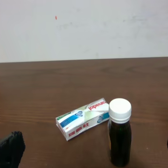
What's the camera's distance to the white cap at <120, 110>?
193 millimetres.

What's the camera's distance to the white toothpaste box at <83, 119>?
294 millimetres.

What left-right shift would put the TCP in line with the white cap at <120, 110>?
Right: 36 millimetres.

